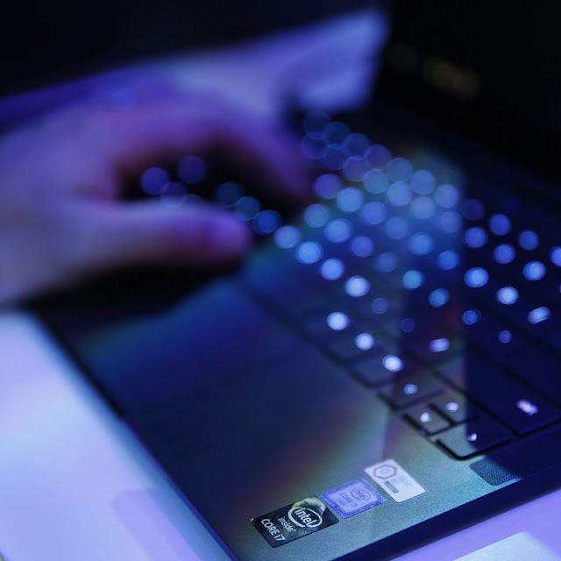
Longest side of the keyboard key at x=473, y=436 — how long in inches? Just the number.
0.7
